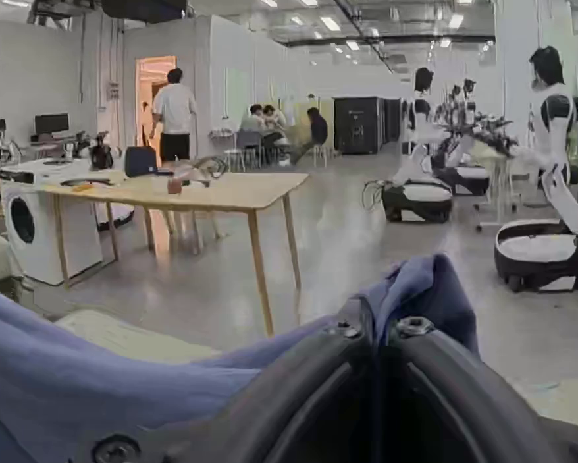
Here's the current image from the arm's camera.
**Question:** From the camera, how far is the spot at x=529, y=145?
**Answer:** 1.75 meters.

**Question:** How far back from the lens is the spot at x=400, y=213?
**Answer:** 3.58 meters.

**Question:** What distance separates the spot at x=205, y=233 from the camera?
**Answer:** 3.55 meters.

**Question:** Which would the camera see as farther away: the spot at x=559, y=211 or the spot at x=74, y=259?
**Answer:** The spot at x=74, y=259.

**Question:** How much distance separates the camera from the spot at x=305, y=232?
**Answer:** 3.72 meters.

